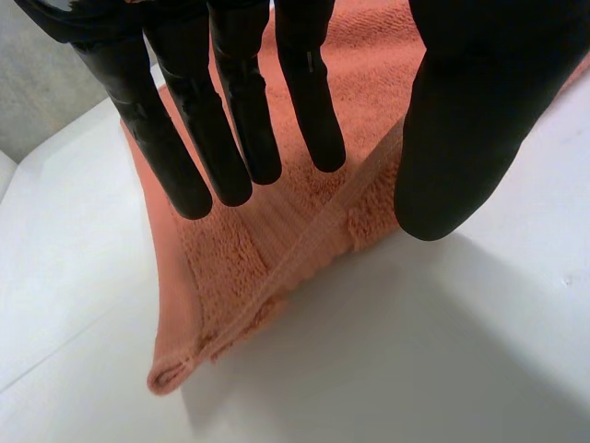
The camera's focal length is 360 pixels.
nearer the camera, the spot at <501, 393> or the spot at <165, 281>:
the spot at <501, 393>
the spot at <126, 355> depth value:
157 millimetres
viewer distance to the spot at <311, 300>:
134 millimetres
the spot at <177, 418> range from camera:
129 millimetres
the spot at <349, 356> camera distance:
116 millimetres
the spot at <88, 326> range from camera:
183 millimetres
